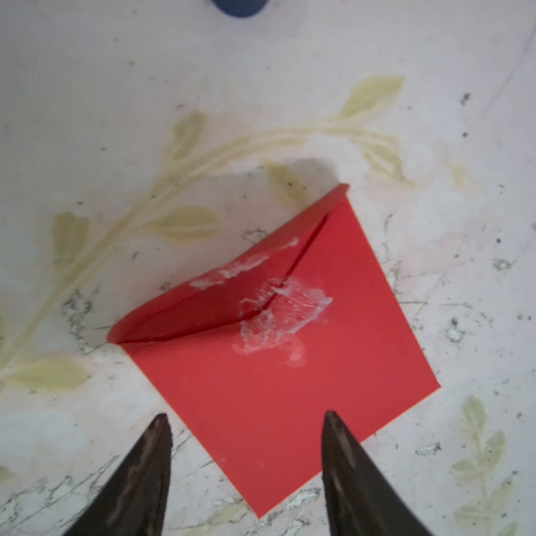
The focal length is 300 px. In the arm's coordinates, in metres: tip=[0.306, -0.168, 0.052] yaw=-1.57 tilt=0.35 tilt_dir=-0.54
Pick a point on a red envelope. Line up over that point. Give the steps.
Red envelope: at (278, 353)
Where the gripper would land: (231, 368)
Error right in the picture ~ 0.022 m
Error up in the picture ~ 0.005 m
Picture right, in the arm's axes = (cos(yaw), sin(yaw)) = (cos(-1.57), sin(-1.57)) = (0.001, -1.000)
Picture up, in the arm's axes = (-sin(yaw), cos(yaw)) = (1.000, 0.001)
Move = error right * picture right + error up * picture up = 0.022 * (0.001, -1.000) + 0.005 * (1.000, 0.001) = (0.005, -0.022) m
Target = tip + move = (0.306, -0.168) + (0.005, -0.022) = (0.311, -0.190) m
Length of the move = sqrt(0.005**2 + (-0.022)**2) = 0.023 m
Already lined up (within 0.02 m)? 0.023 >= 0.02, so no
